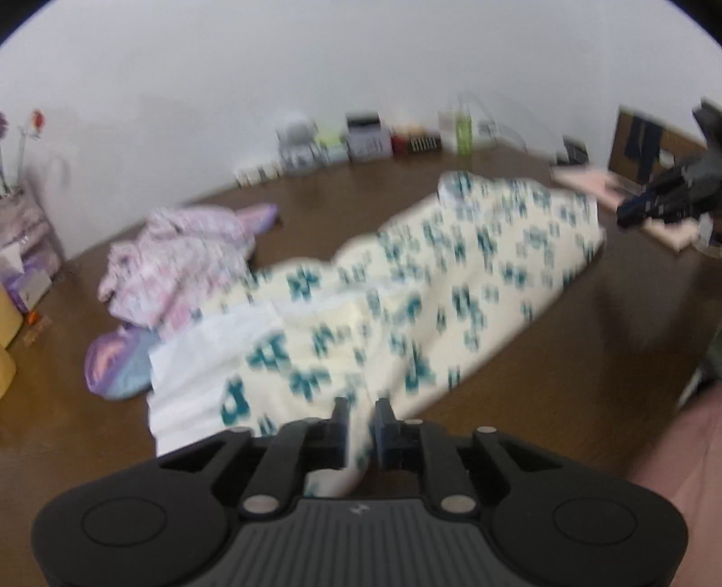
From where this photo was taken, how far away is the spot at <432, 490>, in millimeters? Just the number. 65
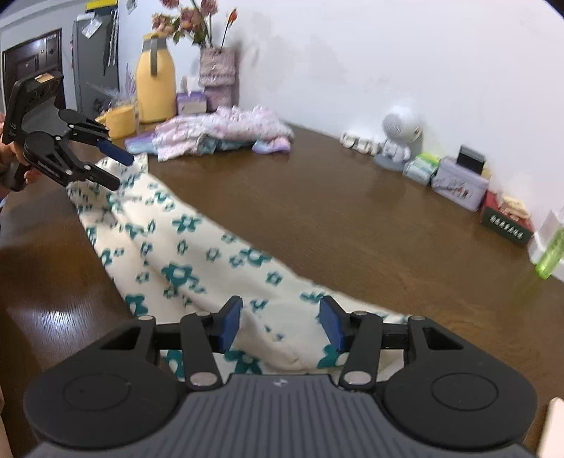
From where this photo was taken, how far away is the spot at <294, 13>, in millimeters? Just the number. 537
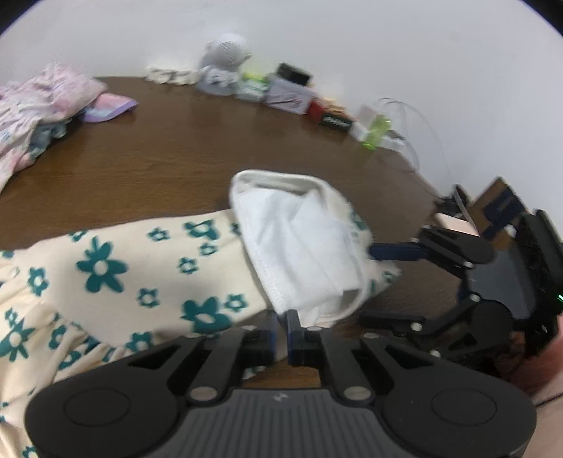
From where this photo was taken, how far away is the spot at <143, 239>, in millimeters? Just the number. 150
